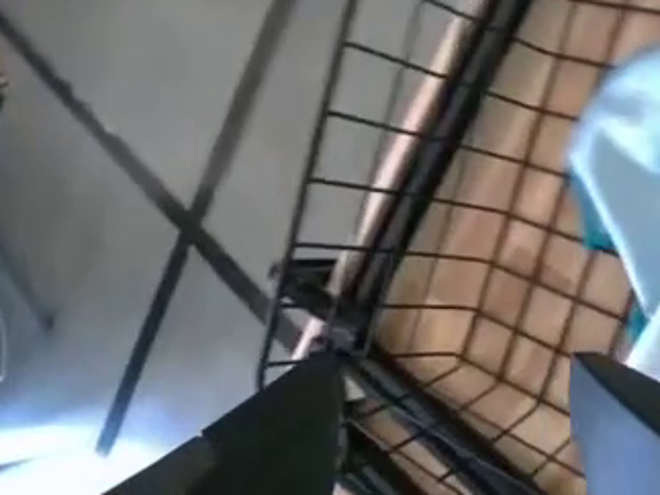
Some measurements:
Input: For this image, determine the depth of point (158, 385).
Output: 6.8 ft
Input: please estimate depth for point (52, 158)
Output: 8.1 ft
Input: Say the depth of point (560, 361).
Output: 1.1 ft
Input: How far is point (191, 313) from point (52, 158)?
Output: 3.0 ft
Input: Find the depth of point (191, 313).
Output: 6.4 ft
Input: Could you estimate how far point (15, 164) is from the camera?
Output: 8.7 ft
